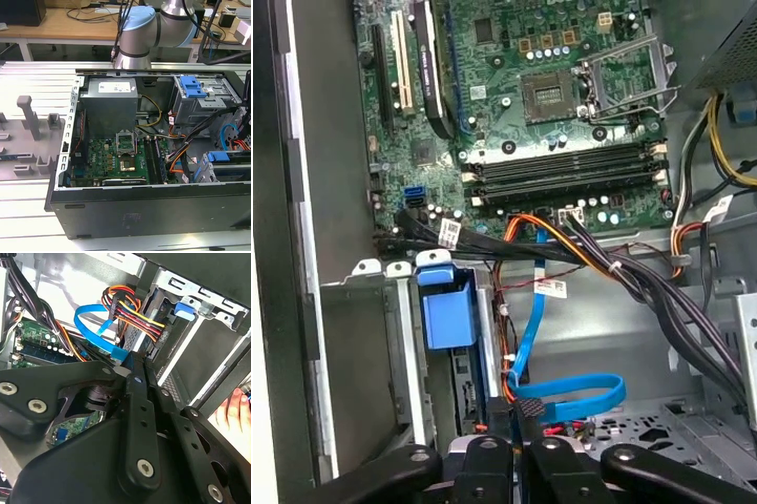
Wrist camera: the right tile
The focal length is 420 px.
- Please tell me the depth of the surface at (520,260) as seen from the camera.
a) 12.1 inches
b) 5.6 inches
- a)
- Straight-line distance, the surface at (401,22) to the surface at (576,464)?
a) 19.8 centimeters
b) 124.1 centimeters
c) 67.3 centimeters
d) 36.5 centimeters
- d)
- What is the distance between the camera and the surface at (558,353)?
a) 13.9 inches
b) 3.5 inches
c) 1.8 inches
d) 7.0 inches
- a)
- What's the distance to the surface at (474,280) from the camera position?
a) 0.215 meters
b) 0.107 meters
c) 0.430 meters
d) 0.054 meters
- a)
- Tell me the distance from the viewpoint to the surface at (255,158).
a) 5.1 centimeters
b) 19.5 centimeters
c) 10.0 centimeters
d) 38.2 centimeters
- b)
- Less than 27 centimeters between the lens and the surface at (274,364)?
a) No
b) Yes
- b)
